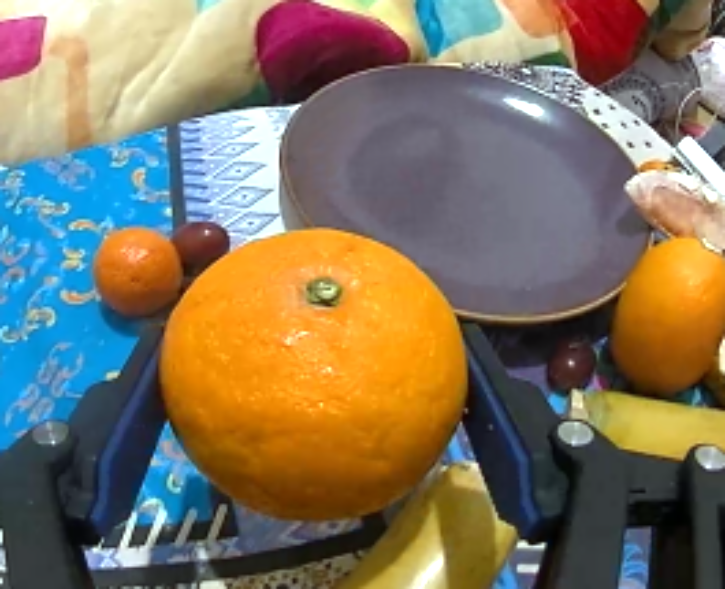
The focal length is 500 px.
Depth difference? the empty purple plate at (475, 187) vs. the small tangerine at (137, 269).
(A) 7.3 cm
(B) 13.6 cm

A

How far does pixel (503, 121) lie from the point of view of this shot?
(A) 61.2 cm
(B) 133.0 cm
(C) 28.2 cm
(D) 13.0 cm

C

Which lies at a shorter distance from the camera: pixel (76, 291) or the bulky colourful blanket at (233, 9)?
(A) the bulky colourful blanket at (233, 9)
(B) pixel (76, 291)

B

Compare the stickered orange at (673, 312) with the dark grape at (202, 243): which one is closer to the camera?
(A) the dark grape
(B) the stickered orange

B

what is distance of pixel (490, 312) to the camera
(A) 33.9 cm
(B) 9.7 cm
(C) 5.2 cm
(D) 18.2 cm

D

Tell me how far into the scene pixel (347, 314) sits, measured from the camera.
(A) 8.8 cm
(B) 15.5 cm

A

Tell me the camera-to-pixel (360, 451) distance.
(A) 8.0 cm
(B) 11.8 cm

A

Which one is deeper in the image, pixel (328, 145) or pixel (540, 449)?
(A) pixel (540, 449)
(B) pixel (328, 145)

B

